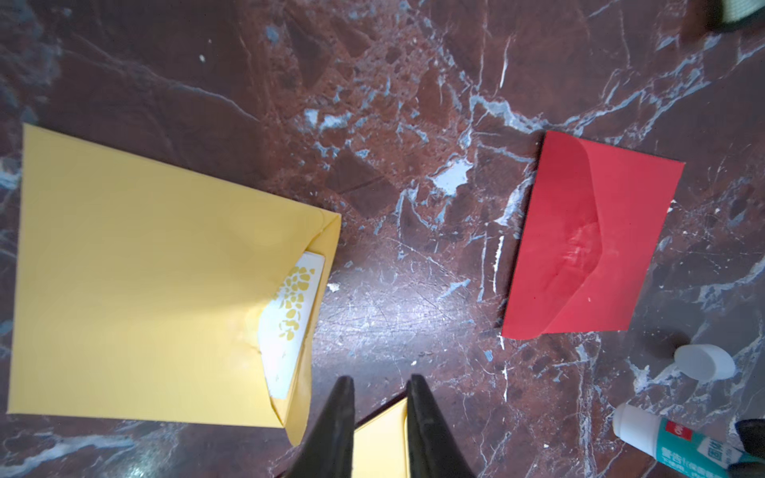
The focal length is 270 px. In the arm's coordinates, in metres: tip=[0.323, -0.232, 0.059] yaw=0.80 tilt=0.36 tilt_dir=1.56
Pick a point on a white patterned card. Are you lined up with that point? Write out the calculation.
White patterned card: at (299, 294)
Where the gripper would land: (357, 320)
Error right in the picture ≈ -0.027 m
Error up in the picture ≈ 0.023 m
Picture right, in the arm's axes = (cos(yaw), sin(yaw)) = (cos(0.80), sin(0.80)) = (0.697, 0.717)
Picture up, in the arm's axes = (-sin(yaw), cos(yaw)) = (-0.717, 0.697)
Move = error right × picture right + error up × picture up = -0.027 × (0.697, 0.717) + 0.023 × (-0.717, 0.697) = (-0.035, -0.003) m
Goal = tip + move = (0.323, -0.232) + (-0.035, -0.003) = (0.288, -0.235) m
Distance to move = √((-0.035)² + (-0.003)²) = 0.035 m
Lined up (within 0.02 m)? 0.035 ≥ 0.02, so no
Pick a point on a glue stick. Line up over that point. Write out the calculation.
Glue stick: at (686, 450)
Where the gripper would land: (357, 320)
Error right in the picture ≈ 0.172 m
Error up in the picture ≈ -0.070 m
Picture right, in the arm's axes = (cos(yaw), sin(yaw)) = (cos(0.80), sin(0.80)) = (0.697, 0.717)
Picture up, in the arm's axes = (-sin(yaw), cos(yaw)) = (-0.717, 0.697)
Move = error right × picture right + error up × picture up = 0.172 × (0.697, 0.717) + (-0.070) × (-0.717, 0.697) = (0.170, 0.075) m
Goal = tip + move = (0.323, -0.232) + (0.170, 0.075) = (0.493, -0.157) m
Distance to move = √(0.170² + 0.075²) = 0.186 m
Already lined up (within 0.02 m)? 0.186 ≥ 0.02, so no
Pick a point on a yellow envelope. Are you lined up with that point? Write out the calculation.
Yellow envelope: at (160, 253)
Where the gripper would land: (357, 320)
Error right in the picture ≈ -0.079 m
Error up in the picture ≈ 0.041 m
Picture right, in the arm's axes = (cos(yaw), sin(yaw)) = (cos(0.80), sin(0.80)) = (0.697, 0.717)
Picture up, in the arm's axes = (-sin(yaw), cos(yaw)) = (-0.717, 0.697)
Move = error right × picture right + error up × picture up = -0.079 × (0.697, 0.717) + 0.041 × (-0.717, 0.697) = (-0.084, -0.028) m
Goal = tip + move = (0.323, -0.232) + (-0.084, -0.028) = (0.239, -0.260) m
Distance to move = √((-0.084)² + (-0.028)²) = 0.089 m
Lined up (within 0.02 m)? 0.089 ≥ 0.02, so no
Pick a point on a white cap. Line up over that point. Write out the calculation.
White cap: at (636, 424)
Where the gripper would land: (357, 320)
Error right in the picture ≈ 0.167 m
Error up in the picture ≈ -0.072 m
Picture right, in the arm's axes = (cos(yaw), sin(yaw)) = (cos(0.80), sin(0.80)) = (0.697, 0.717)
Picture up, in the arm's axes = (-sin(yaw), cos(yaw)) = (-0.717, 0.697)
Move = error right × picture right + error up × picture up = 0.167 × (0.697, 0.717) + (-0.072) × (-0.717, 0.697) = (0.168, 0.070) m
Goal = tip + move = (0.323, -0.232) + (0.168, 0.070) = (0.491, -0.162) m
Distance to move = √(0.168² + 0.070²) = 0.182 m
Already lined up (within 0.02 m)? 0.182 ≥ 0.02, so no
